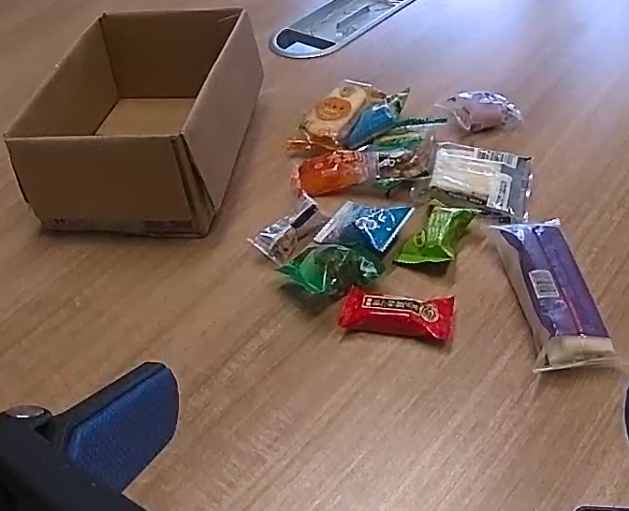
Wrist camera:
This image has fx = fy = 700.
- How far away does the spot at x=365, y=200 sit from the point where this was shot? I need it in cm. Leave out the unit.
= 55.0
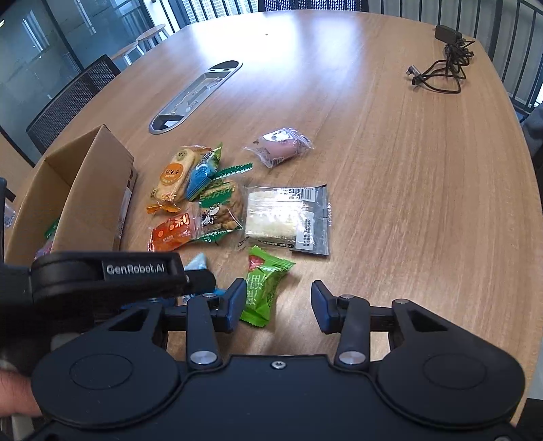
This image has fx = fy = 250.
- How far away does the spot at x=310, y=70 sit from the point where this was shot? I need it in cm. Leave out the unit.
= 38.6
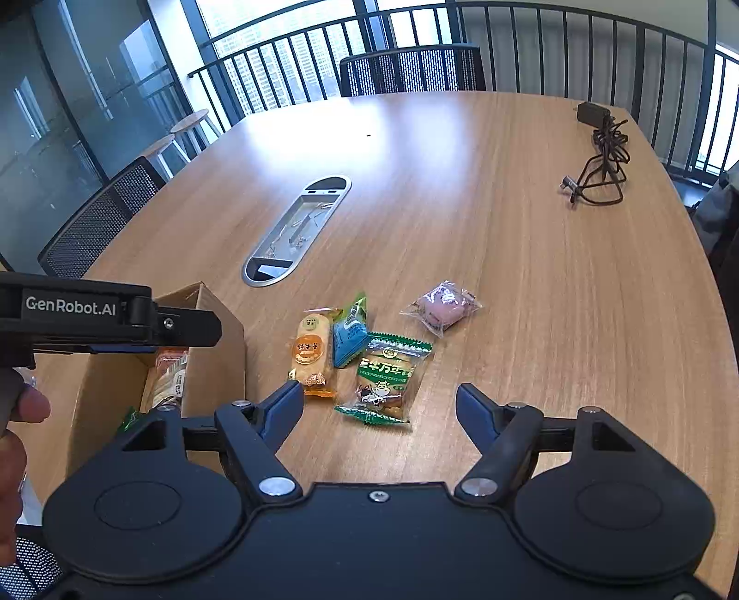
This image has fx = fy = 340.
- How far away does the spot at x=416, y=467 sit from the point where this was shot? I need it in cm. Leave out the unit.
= 25.1
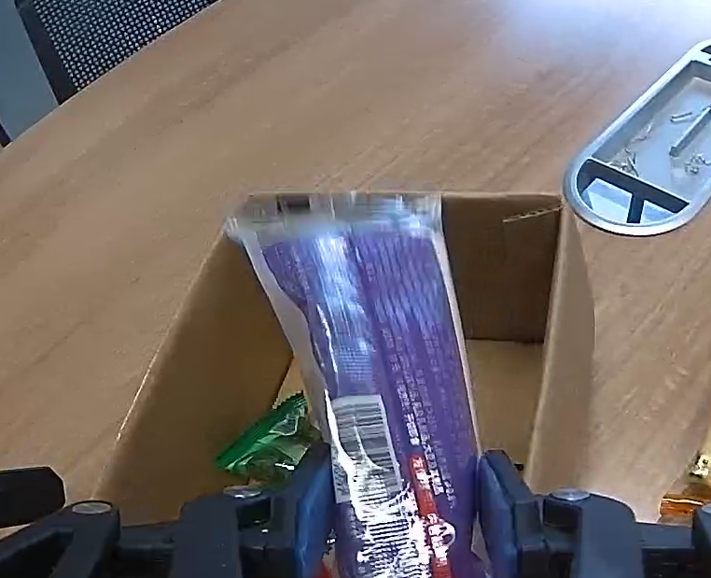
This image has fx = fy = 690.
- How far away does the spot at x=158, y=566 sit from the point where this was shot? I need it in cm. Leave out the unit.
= 8.8
